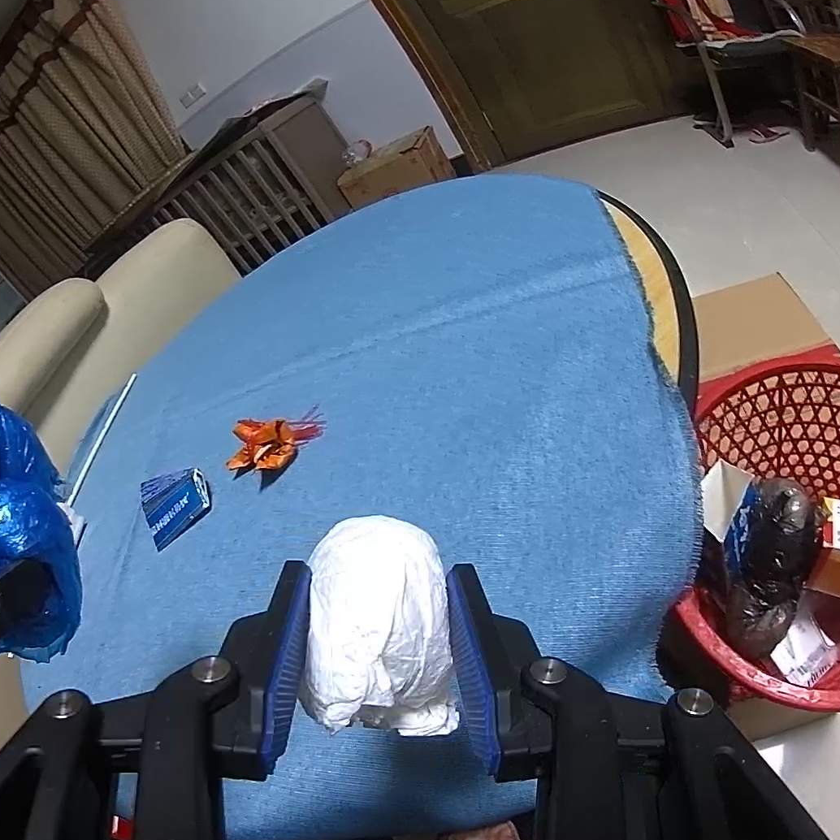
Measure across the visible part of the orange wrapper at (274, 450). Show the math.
True span ≈ 4.2 cm
Edges: (273, 419), (276, 472)
Span in the image = √((276 - 273)² + (472 - 419)²) = 53 px
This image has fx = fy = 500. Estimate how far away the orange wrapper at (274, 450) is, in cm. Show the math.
Distance from the camera = focal length · true span / span in the image = 500 · 4.2 / 53 = 39.6 cm
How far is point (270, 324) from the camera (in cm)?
63.4
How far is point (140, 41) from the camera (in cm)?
198.9
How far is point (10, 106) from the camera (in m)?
2.225
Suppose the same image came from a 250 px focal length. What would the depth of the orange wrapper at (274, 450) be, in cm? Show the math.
Distance from the camera = focal length · true span / span in the image = 250 · 4.2 / 53 = 19.8 cm
